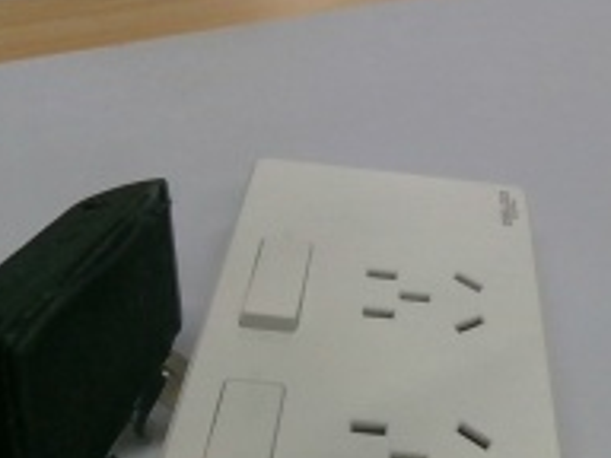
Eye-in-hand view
how far between the surface at column 558, row 141 and the surface at column 558, row 179
Answer: 2.4 cm
What's the camera's distance to the surface at column 555, row 77?
A. 3.3 cm
B. 29.8 cm
C. 14.3 cm
D. 6.9 cm
Answer: B
Estimate the camera's range to the surface at column 106, row 97.
A. 27.6 cm
B. 58.9 cm
Answer: A
Which lies at a shorter distance from the camera: the surface at column 482, row 71 or the surface at column 380, row 440?
A. the surface at column 380, row 440
B. the surface at column 482, row 71
Answer: A
Along the viewing direction, how far away is the surface at column 494, row 81?
A. 14.2 cm
B. 29.5 cm
C. 61.3 cm
Answer: B
